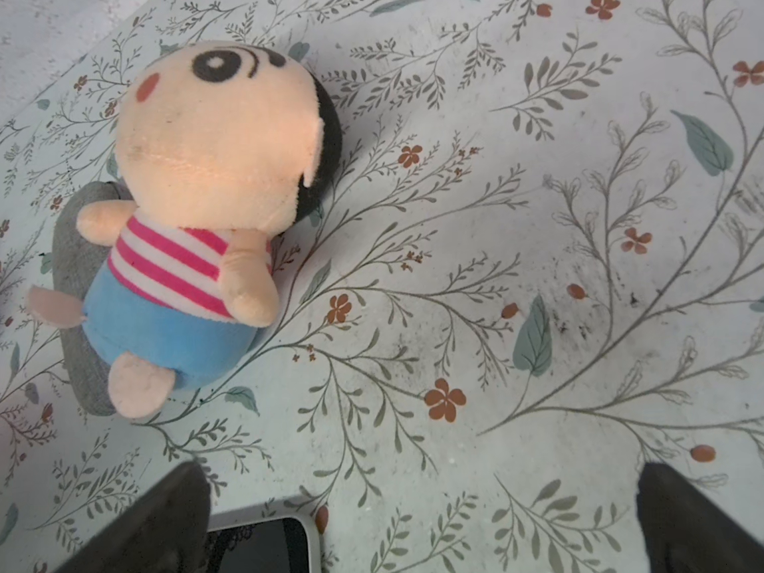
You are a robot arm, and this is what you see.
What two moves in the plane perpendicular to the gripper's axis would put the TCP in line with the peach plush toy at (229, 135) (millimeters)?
Go 93 millimeters to the left and 35 millimeters up.

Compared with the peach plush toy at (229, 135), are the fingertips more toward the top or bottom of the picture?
The fingertips are closer to the bottom edge than the peach plush toy at (229, 135).

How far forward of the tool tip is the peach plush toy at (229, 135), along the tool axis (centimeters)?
Around 14.1 centimeters forward.

